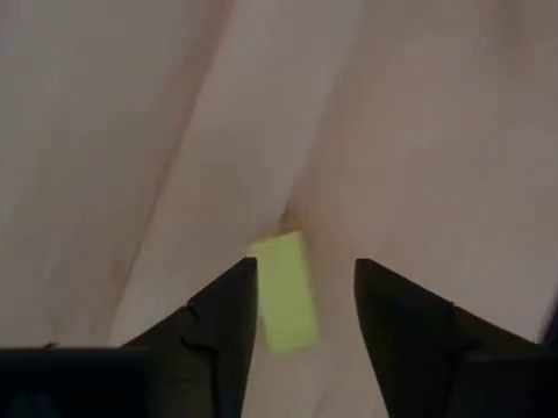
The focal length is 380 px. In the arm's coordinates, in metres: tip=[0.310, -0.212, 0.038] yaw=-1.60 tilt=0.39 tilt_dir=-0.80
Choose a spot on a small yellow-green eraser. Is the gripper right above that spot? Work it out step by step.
Small yellow-green eraser: pixel (285, 292)
Spot straight below the gripper: (273, 253)
Gap right in the picture ≈ 0.005 m
Gap up in the picture ≈ -0.017 m
Picture right, in the arm's axes = (cos(yaw), sin(yaw)) = (cos(-1.60), sin(-1.60)) = (-0.029, -1.000)
Picture up, in the arm's axes = (-sin(yaw), cos(yaw)) = (1.000, -0.029)
Move = gap right * picture right + gap up * picture up = 0.005 * (-0.029, -1.000) + (-0.017) * (1.000, -0.029) = (-0.017, -0.005) m
Target = tip + move = (0.310, -0.212) + (-0.017, -0.005) = (0.293, -0.217) m
Distance to move = sqrt((-0.017)^2 + (-0.005)^2) = 0.018 m
Lined up (within 0.02 m)? 0.018 < 0.02, so yes
